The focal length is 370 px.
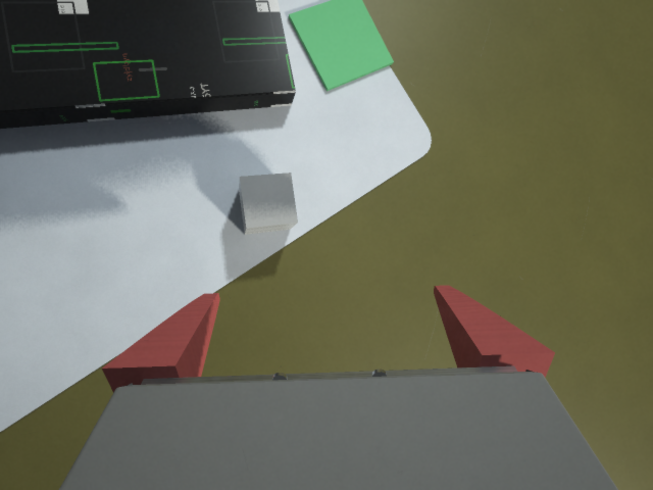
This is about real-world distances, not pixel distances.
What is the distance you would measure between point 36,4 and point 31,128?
0.070 meters

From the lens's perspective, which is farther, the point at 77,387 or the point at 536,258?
the point at 536,258

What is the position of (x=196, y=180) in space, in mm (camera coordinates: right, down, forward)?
(-87, -43, 243)

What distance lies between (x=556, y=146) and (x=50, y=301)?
0.400 metres

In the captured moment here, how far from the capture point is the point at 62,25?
0.213 meters

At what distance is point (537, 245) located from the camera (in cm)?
30.7

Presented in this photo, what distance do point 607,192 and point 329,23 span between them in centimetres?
28.6

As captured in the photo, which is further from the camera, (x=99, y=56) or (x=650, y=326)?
(x=650, y=326)

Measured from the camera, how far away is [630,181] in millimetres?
340

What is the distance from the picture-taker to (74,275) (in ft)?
0.722

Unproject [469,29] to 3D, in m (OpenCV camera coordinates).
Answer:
(0.122, -0.184, 0.311)

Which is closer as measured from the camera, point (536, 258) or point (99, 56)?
point (99, 56)

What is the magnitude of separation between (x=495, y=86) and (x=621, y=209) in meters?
0.164

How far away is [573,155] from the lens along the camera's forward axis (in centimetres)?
32.6

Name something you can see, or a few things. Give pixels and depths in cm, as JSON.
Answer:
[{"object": "cube", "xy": [267, 202], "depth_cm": 22.1}, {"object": "book", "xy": [139, 59], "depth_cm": 22.2}, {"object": "tile", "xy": [341, 41], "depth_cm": 27.5}]

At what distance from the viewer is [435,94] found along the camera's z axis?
0.297 meters

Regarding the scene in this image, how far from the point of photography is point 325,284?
0.259m

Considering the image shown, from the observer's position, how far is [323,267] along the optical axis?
0.260 m
